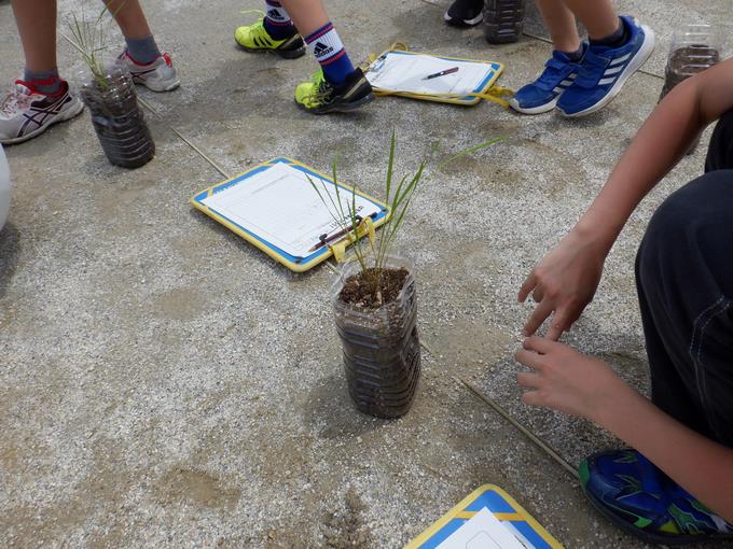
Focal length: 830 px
Less than 2.6m between the lens and the yellow green sneaker near (333,94)? Format: JSON
Answer:
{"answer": true}
Measure how far the plastic bottle planter near (379,348) and the yellow green sneaker near (333,94) are from each other. I need it in m. Round it. Format: JSON
Answer:
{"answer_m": 0.8}
Do you think the plastic bottle planter near (379,348) or the clipboard on ground near (289,211) is closer to the camera? Format: JSON
Answer:
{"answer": "plastic bottle planter"}
From this vantage point, how far off is the point at (475,242) in m? Round it. Format: JSON
Answer:
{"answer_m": 1.4}
In this picture, how far from the camera is the blue clipboard near (261,239) in m? Round it. Format: JSON
Answer:
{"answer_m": 1.4}
How far away does the blue sneaker near (647,500) sit from the point where this was shot in m? Round it. Format: JSON
Answer:
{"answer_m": 1.0}
